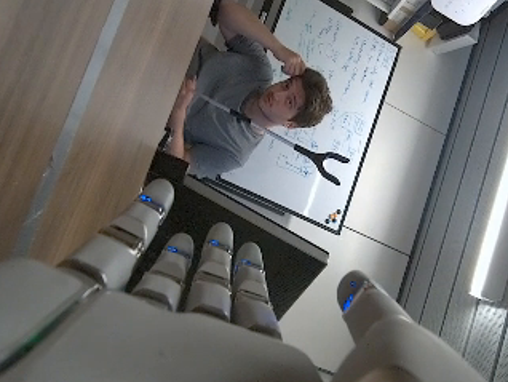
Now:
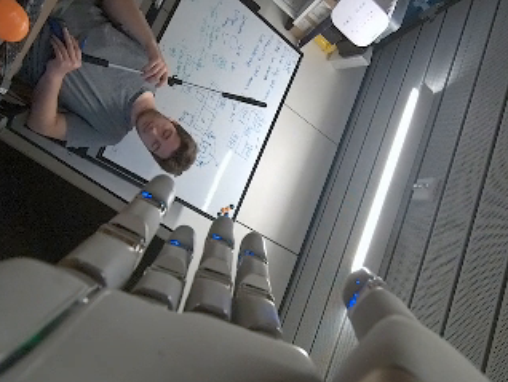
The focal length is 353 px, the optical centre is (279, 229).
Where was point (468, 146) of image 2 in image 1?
out of view
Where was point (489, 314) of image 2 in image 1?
out of view
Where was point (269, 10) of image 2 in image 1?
[362, 10]
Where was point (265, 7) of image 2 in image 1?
[358, 8]
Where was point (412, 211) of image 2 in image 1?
out of view
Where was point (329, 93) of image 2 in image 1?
[432, 82]
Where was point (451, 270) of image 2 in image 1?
out of view
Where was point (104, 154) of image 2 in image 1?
[222, 175]
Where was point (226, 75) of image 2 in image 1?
hidden
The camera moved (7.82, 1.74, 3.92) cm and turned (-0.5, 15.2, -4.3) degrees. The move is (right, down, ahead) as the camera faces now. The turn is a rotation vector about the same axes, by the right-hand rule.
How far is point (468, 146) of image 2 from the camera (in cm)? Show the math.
Match in image 1: out of view, so can't triangulate
Depth by eye: about 179.5 cm
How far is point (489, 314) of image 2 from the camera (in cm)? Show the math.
Match in image 1: out of view, so can't triangulate
Depth by eye: about 138.3 cm
